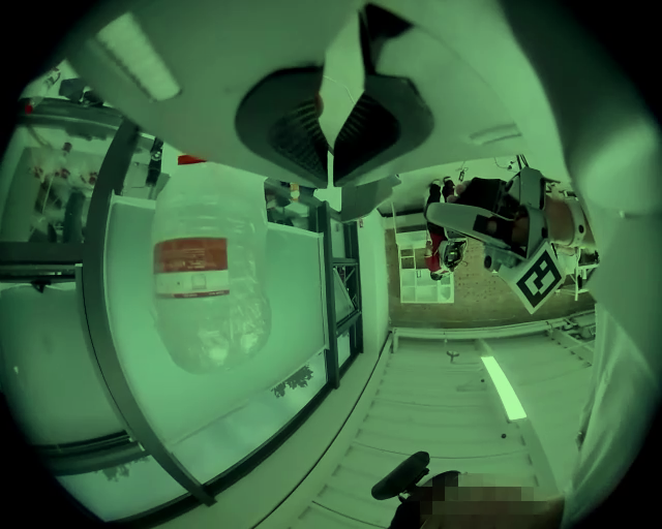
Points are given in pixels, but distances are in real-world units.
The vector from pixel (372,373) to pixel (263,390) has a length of 1.66 meters.
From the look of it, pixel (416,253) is 2.99 meters from the camera.
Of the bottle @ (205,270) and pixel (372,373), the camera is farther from pixel (372,373).
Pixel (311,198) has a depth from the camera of 1.58 meters.
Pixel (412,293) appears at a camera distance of 2.97 meters.
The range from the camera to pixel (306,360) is 1.38 meters.
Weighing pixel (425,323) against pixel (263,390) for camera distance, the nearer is pixel (263,390).
